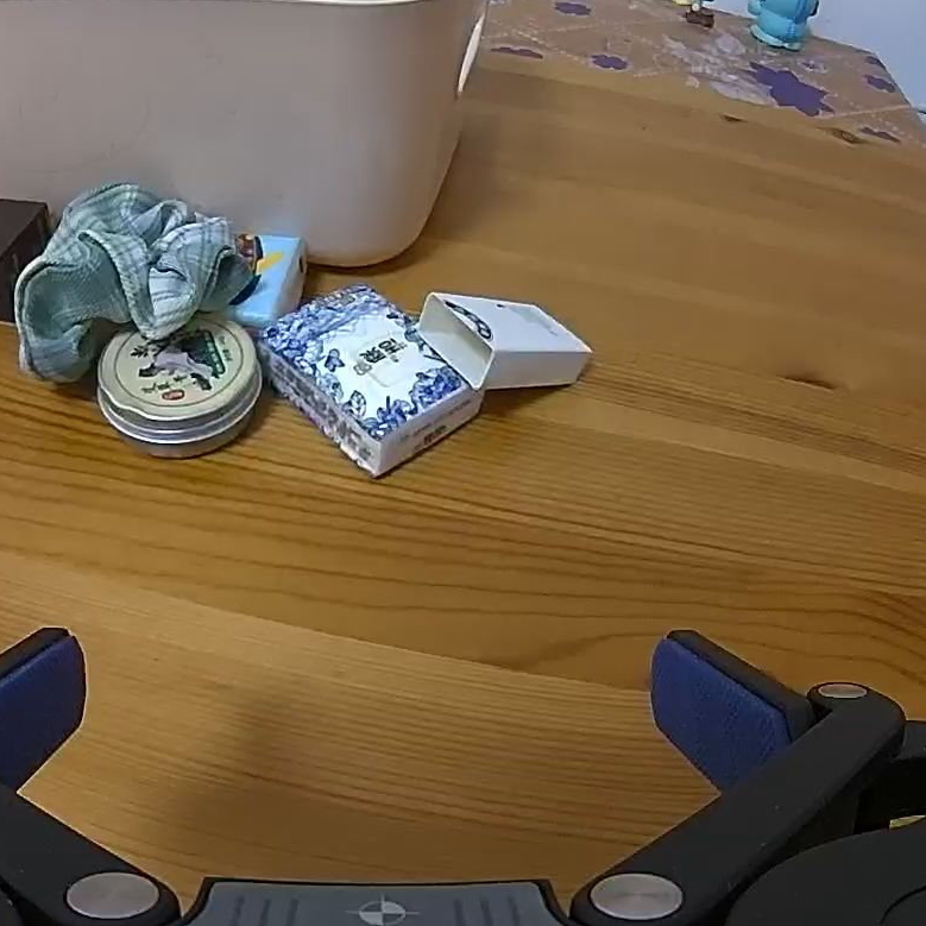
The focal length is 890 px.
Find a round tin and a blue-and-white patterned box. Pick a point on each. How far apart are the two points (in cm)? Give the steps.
Round tin: at (178, 395), depth ≈ 27.7 cm
Blue-and-white patterned box: at (342, 357), depth ≈ 28.9 cm
Difference in the image plane ≈ 5.3 cm
Depth difference = 28.9 - 27.7 = 1.2 cm
Straight-line distance = sqrt(difference in the image plane^2 + depth difference^2) = sqrt(5.3^2 + 1.2^2) = 5.4 cm
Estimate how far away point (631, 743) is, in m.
0.223
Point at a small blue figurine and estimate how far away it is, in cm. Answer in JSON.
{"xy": [786, 2], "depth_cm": 57.2}
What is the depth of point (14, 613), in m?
0.241
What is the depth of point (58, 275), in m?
0.272
